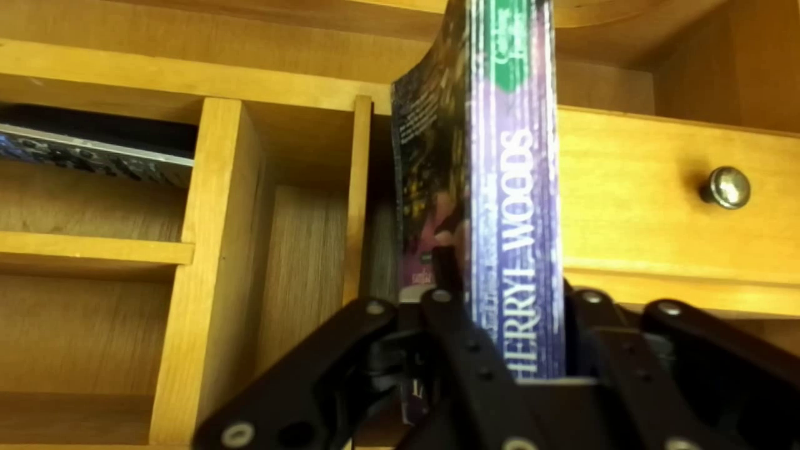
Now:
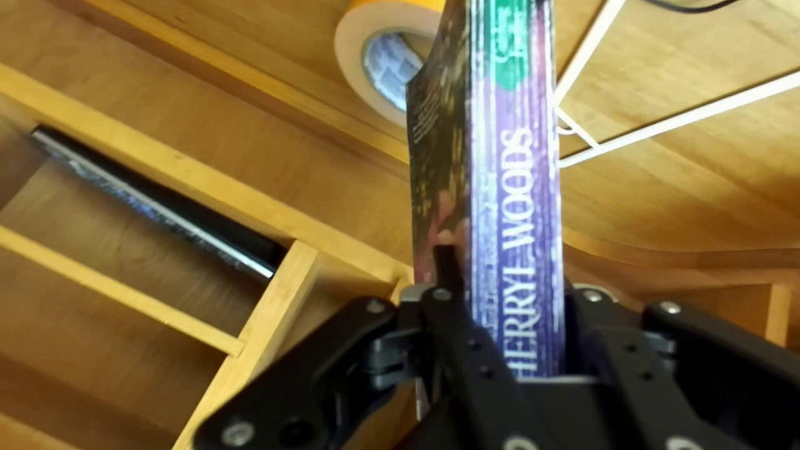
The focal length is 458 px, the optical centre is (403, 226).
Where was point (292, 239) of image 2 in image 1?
[200, 99]
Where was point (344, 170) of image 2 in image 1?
[255, 41]
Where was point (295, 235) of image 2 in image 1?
[201, 92]
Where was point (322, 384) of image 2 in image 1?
on the gripper
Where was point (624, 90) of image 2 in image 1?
out of view
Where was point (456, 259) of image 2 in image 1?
on the gripper
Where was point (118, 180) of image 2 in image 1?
out of view
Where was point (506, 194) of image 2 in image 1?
moved
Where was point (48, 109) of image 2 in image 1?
out of view
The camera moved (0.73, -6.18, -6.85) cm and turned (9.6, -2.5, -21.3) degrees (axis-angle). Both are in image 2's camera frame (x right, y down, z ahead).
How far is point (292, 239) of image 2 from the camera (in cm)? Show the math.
In image 1: (200, 99)
Lens distortion: small
With the camera's turn undone = (200, 99) rotated by (-9.6, 2.5, 21.3) degrees = (274, 121)
Disparity in y = 121 − 239 = -118 px
Pixels from centre = 121 − 226 = -105 px
Depth = (focal length × move down − pixels from centre × move ahead) / disparity = (458 × (-6.18) − (-105) × (-6.85)) / (-118) = (-2830.44 − 719.25) / (-118) = -3549.69 / (-118) = 30.1 cm
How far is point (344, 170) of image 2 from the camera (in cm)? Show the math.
In image 1: (255, 41)
Lens distortion: small
With the camera's turn undone = (255, 41) rotated by (-9.6, 2.5, 21.3) degrees = (342, 91)
Disparity in y = 91 − 170 = -79 px
Pixels from centre = 91 − 226 = -135 px
Depth = (focal length × move down − pixels from centre × move ahead) / disparity = (458 × (-6.18) − (-135) × (-6.85)) / (-79) = (-2830.44 − 924.75) / (-79) = -3755.19 / (-79) = 47.5 cm
